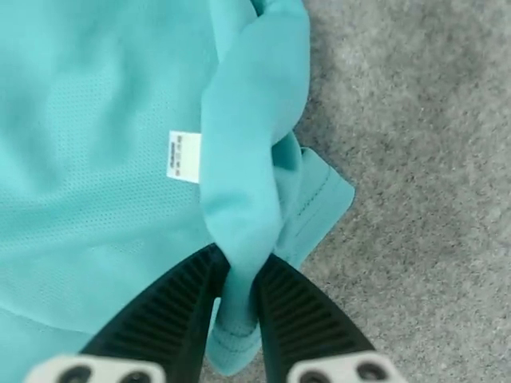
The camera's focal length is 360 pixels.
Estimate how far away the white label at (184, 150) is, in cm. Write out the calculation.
Physical span ~ 1.8 cm
Opposite edges: (182, 180), (186, 132)
Span in the image = sqrt((186 - 182)**2 + (180 - 132)**2) = 48 px
Depth = focal length * physical span / span in the image = 360 * 1.8 / 48 = 13.5 cm
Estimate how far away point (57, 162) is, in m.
0.13
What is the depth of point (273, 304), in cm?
9.8
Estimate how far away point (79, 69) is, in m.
0.12
